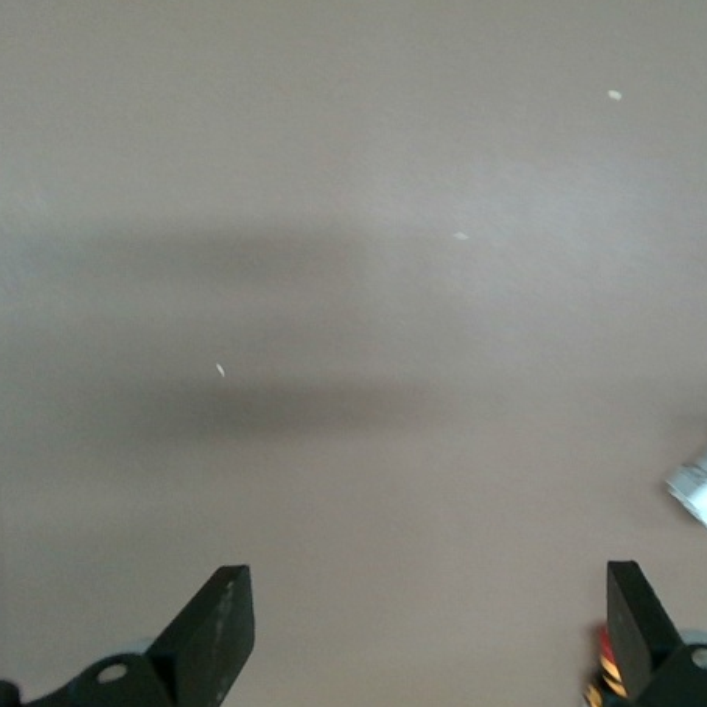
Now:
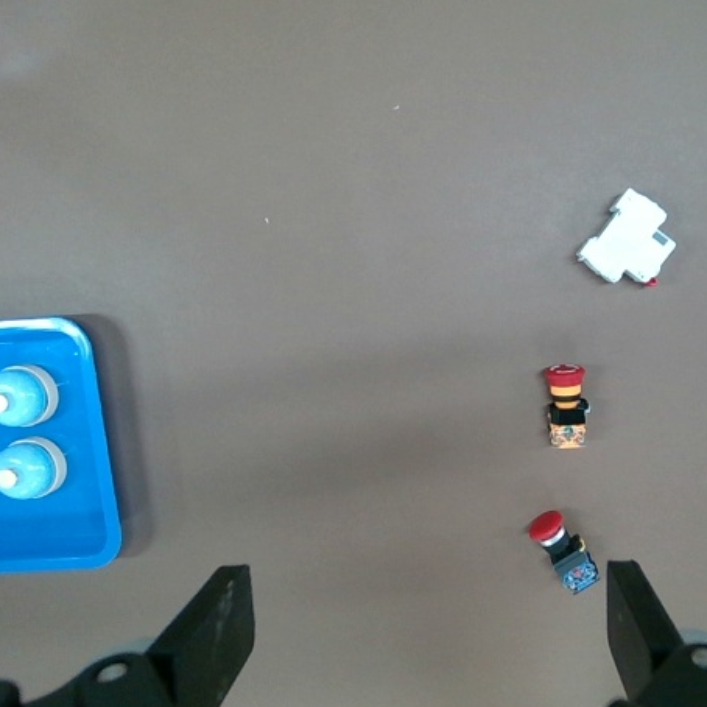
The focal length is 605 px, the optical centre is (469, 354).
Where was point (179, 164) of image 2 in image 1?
[78, 253]
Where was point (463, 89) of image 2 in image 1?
[564, 230]
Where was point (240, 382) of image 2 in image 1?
[135, 604]
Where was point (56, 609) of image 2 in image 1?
out of view
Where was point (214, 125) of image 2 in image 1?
[151, 202]
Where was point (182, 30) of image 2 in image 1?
[118, 31]
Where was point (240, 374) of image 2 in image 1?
[137, 593]
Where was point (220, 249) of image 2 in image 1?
[131, 401]
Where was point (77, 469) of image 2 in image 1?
out of view
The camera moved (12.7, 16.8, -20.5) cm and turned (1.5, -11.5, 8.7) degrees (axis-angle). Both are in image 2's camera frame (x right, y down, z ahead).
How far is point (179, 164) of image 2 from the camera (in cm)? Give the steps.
In image 1: (78, 253)
Lens distortion: small
Without the rotation = (78, 253) rotated by (-1.5, 11.5, -8.7) degrees = (225, 324)
Disparity in y = 324 - 164 = 160 px
Pixels from centre = 324 - 354 = -30 px
Depth = (focal length * move down - pixels from centre * move ahead) / disparity = (605 * 16.8 - (-30) * (-20.5)) / 160 = (10164 - 615) / 160 = 9549 / 160 = 59.7 cm
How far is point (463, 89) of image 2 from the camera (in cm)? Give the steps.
In image 1: (564, 230)
Lens distortion: small
Without the rotation = (564, 230) rotated by (-1.5, 11.5, -8.7) degrees = (673, 218)
Disparity in x = 673 - 463 = 210 px
Pixels from centre = 673 - 469 = 204 px
Depth = (focal length * move right - pixels from centre * move ahead) / disparity = (605 * 12.7 - 204 * (-20.5)) / 210 = (7683.5 - (-4182)) / 210 = 11865.5 / 210 = 56.5 cm
